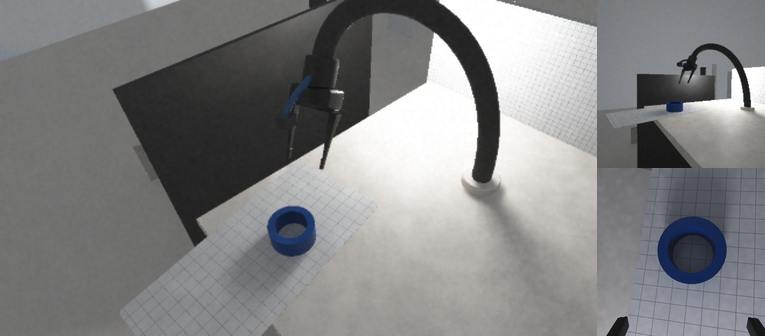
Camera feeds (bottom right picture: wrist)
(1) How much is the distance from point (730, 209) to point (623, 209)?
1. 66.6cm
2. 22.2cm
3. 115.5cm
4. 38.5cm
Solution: 2
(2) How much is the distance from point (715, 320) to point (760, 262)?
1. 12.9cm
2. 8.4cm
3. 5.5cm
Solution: 1
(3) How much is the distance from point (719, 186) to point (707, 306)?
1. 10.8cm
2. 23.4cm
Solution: 2
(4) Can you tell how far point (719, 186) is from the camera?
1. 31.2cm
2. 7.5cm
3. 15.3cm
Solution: 1
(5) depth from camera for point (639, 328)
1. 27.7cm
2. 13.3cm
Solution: 1
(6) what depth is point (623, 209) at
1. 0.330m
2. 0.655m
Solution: 1
